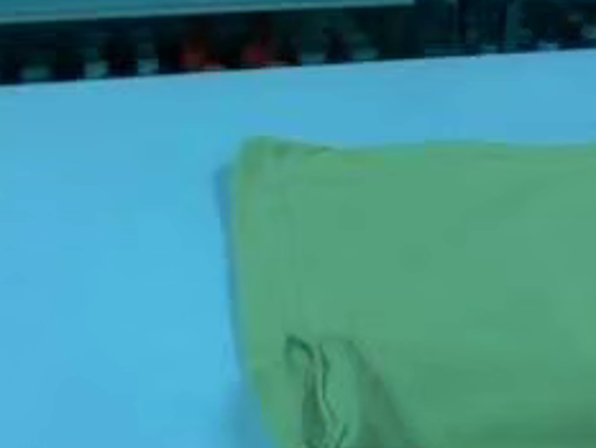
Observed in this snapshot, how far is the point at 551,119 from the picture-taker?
0.49 metres

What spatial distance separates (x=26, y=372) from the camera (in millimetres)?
308

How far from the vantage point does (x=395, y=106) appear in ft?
1.66

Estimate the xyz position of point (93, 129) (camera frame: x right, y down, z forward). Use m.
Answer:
(-0.114, -0.052, 0.476)

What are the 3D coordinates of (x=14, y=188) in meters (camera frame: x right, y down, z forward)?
(-0.141, -0.017, 0.421)

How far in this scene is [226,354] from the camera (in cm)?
32.1

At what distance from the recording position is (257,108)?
0.50 m

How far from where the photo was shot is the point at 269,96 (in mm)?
514

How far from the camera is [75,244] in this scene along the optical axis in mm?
380

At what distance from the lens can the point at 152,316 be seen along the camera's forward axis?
338mm

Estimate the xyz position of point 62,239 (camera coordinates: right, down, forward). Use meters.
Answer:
(-0.107, 0.007, 0.384)

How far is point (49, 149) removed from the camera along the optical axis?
45.5 centimetres
